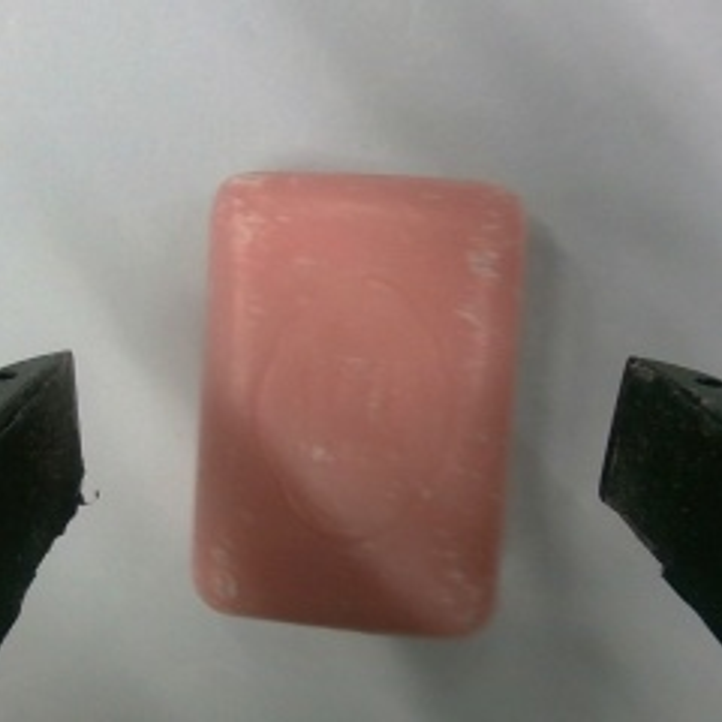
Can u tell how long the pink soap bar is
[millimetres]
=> 77 mm
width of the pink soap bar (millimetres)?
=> 52 mm
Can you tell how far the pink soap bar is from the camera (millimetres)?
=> 108 mm
